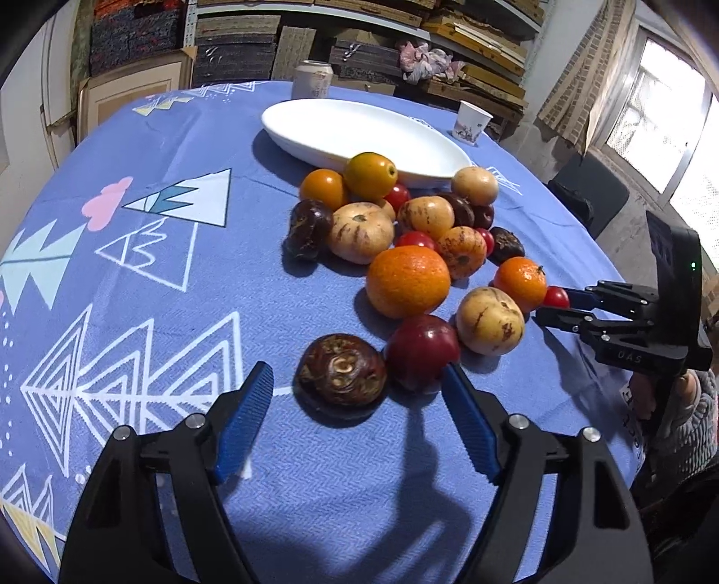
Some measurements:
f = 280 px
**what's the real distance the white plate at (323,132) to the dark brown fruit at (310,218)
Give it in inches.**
Roughly 9.0 in.

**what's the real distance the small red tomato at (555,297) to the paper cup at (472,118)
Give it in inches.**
Roughly 17.0 in.

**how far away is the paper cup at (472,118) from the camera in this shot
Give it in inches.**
Roughly 17.1 in.

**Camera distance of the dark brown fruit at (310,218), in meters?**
Roughly 0.155 m.

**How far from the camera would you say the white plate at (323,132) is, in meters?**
Roughly 0.312 m.

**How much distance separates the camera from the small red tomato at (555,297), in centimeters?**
Roughly 19.6 cm.

